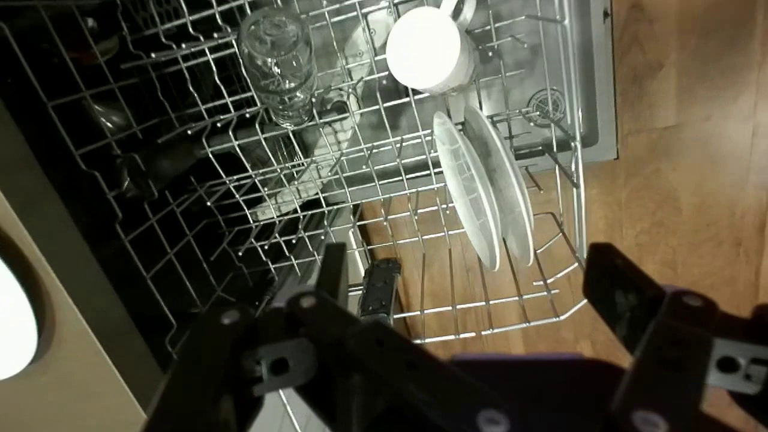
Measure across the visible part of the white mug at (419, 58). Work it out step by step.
True size: about 8.3 cm
Opposite edges: (393, 75), (464, 31)
Size in pixels = sqrt((464 - 393)^2 + (75 - 31)^2) = 84 px
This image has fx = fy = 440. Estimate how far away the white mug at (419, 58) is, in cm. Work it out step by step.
Distance from the camera = focal length * true size / size in pixels = 440 * 8.3 / 84 = 43.5 cm
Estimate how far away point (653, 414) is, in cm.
7.1
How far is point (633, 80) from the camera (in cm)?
103.8
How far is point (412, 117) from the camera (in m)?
0.59
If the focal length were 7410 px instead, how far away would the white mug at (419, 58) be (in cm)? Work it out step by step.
Distance from the camera = focal length * true size / size in pixels = 7410 * 8.3 / 84 = 732.2 cm
